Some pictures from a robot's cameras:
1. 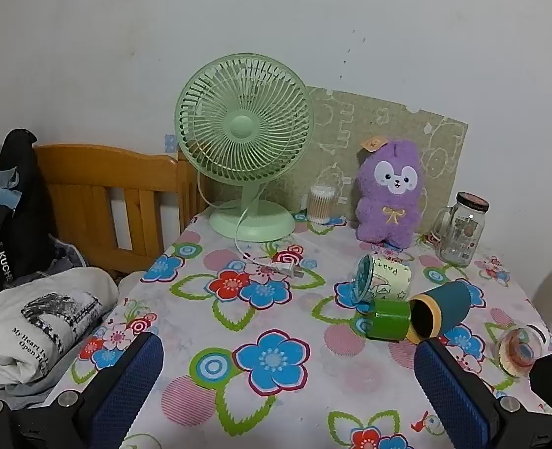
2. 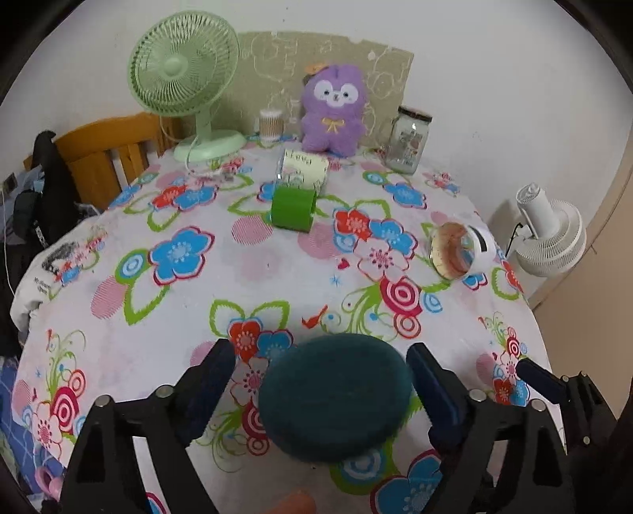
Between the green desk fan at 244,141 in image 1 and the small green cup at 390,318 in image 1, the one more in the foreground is the small green cup.
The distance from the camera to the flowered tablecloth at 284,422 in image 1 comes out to 24.3 cm.
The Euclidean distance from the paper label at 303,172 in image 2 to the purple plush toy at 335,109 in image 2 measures 22.9 cm.
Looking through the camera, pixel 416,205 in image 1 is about 57.3 cm away.
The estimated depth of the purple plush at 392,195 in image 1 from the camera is 55.9 cm.
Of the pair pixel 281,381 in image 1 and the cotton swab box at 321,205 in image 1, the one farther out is the cotton swab box at 321,205 in image 1.
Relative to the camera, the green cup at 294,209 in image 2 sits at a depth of 26.8 cm.
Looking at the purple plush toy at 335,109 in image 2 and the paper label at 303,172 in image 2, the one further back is the purple plush toy.
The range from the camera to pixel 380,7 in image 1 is 49.1 cm.
